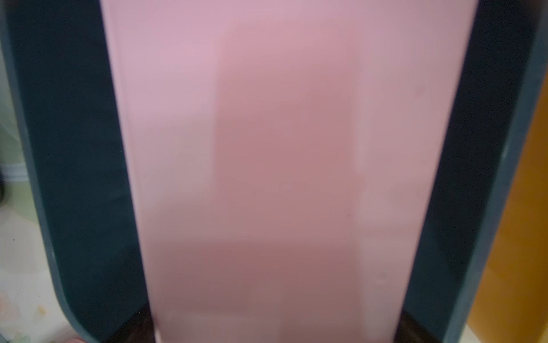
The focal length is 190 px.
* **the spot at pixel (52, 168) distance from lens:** 4.0 in
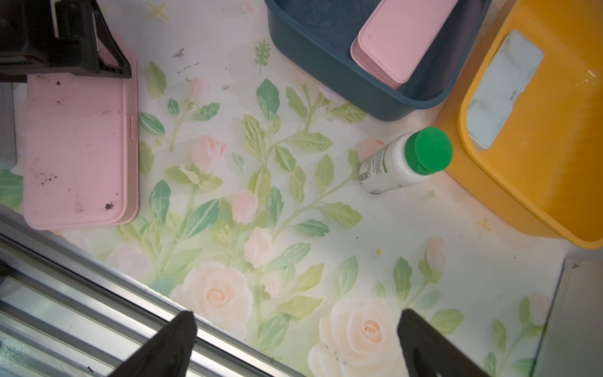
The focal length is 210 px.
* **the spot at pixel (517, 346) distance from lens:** 11.8 in
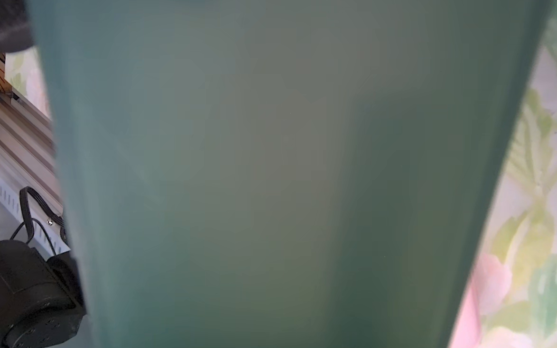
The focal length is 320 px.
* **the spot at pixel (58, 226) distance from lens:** 14.7 in
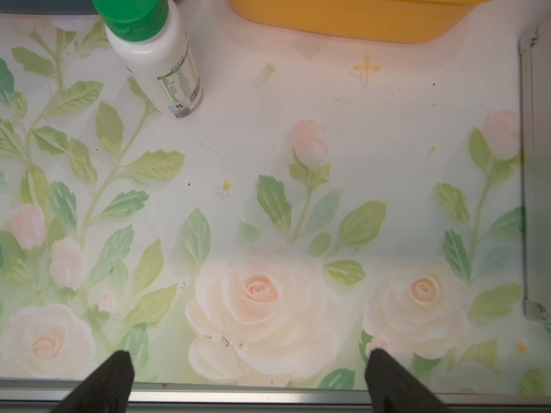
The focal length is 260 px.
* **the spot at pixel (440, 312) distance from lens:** 9.8 in
